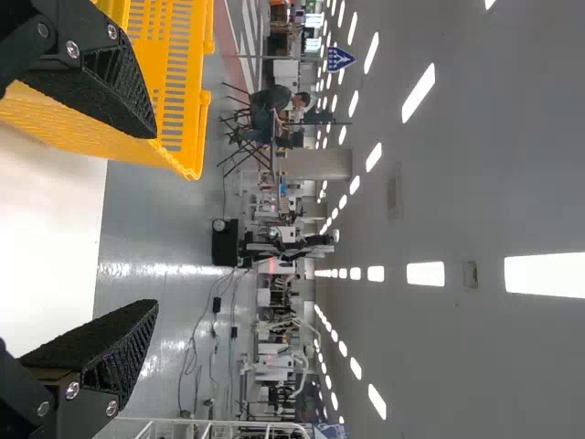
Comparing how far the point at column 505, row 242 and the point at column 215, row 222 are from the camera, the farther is the point at column 215, row 222.
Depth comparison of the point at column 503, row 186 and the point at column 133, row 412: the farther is the point at column 503, row 186.
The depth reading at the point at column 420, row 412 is 4.55 m.
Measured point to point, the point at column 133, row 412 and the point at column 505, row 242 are 3.03 m apart.
